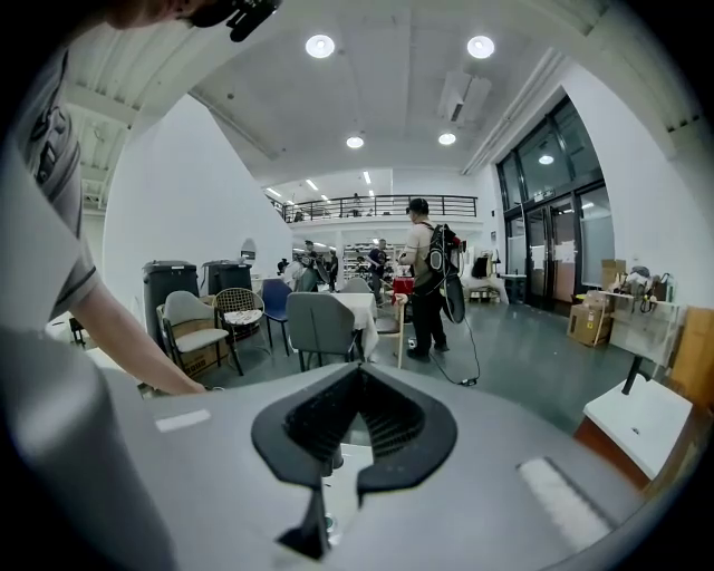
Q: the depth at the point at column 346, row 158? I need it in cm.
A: 579.5 cm.
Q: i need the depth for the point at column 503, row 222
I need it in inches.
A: 160.1 in.
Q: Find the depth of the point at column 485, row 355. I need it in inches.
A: 61.2 in.
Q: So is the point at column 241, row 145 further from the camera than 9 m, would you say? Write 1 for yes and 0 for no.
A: 0
